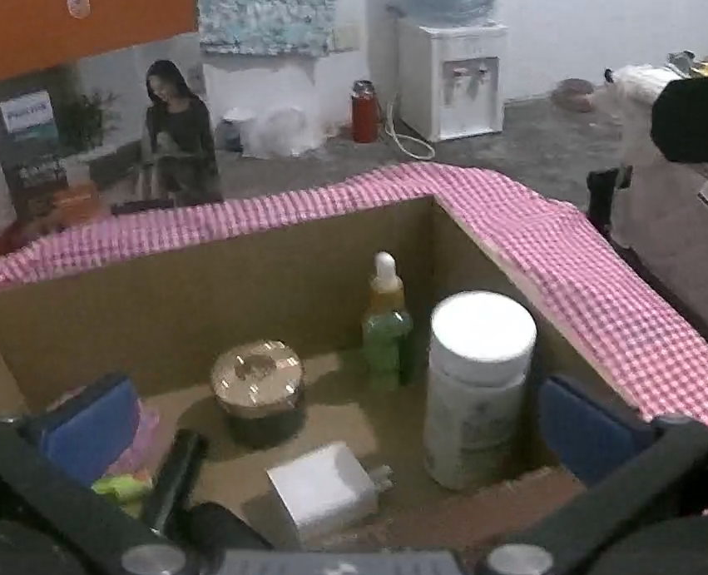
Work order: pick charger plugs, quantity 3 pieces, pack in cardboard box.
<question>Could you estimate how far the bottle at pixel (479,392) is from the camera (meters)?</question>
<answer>approximately 0.29 m</answer>
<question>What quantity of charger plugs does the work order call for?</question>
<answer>3 pieces</answer>
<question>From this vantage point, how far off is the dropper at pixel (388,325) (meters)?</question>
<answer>approximately 0.39 m</answer>
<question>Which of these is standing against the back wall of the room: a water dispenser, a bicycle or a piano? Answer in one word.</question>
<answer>Dispenser</answer>
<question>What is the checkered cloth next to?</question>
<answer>The pink and white checkered cloth is next to the open cardboard box, around its outer edges.</answer>
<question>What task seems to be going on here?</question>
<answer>A gripper seems to be reaching into an open box to pick up small items.</answer>
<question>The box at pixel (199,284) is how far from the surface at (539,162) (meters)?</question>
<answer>approximately 1.58 m</answer>
